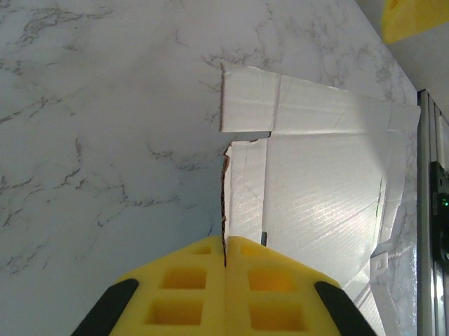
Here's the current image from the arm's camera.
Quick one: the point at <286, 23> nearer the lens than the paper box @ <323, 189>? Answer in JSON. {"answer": false}
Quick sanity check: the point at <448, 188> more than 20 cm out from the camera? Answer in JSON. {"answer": true}
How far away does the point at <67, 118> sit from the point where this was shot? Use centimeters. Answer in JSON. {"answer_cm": 15.6}
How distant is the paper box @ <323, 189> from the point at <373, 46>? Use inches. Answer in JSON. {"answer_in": 17.8}
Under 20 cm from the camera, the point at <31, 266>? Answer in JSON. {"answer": true}
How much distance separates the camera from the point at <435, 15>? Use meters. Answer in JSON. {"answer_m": 0.157}
